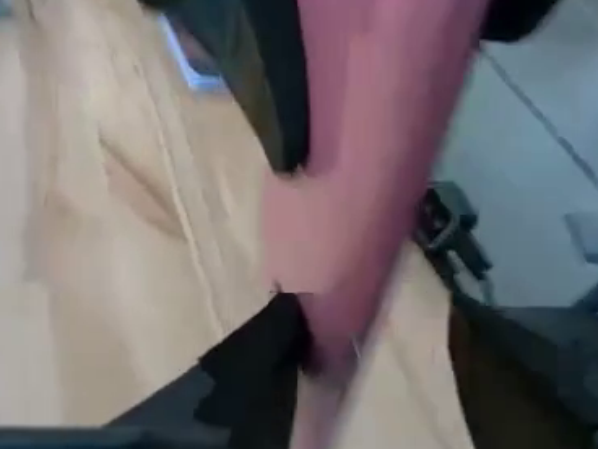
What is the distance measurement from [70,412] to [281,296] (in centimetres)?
25.1

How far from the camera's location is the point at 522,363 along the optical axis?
0.239ft

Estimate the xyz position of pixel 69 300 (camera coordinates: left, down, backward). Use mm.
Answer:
(147, 49, -346)

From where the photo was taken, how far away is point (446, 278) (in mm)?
462

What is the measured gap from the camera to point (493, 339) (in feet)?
0.270

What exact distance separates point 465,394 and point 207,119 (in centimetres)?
45.6

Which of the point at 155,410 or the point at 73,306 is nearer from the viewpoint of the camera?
the point at 155,410

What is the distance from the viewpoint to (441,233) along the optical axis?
0.459 metres

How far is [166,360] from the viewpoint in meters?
0.340

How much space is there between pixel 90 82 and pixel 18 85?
0.059 meters

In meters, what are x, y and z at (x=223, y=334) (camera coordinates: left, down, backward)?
(0.051, 0.076, -0.366)

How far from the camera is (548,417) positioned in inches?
2.58

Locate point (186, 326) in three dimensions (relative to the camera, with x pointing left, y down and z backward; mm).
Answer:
(76, 69, -361)

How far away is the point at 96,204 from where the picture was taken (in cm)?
40.4

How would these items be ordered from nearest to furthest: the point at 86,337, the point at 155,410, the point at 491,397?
the point at 155,410
the point at 491,397
the point at 86,337

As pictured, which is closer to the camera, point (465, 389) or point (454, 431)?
point (465, 389)

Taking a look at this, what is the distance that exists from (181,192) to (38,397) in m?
0.192

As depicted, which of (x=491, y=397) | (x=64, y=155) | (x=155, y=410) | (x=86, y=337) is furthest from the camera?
(x=64, y=155)

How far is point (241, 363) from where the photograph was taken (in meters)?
0.075

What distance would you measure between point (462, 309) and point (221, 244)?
334mm

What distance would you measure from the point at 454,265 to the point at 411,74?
40.9 cm

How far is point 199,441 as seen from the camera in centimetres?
5.0

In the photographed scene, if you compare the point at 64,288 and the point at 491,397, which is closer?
the point at 491,397
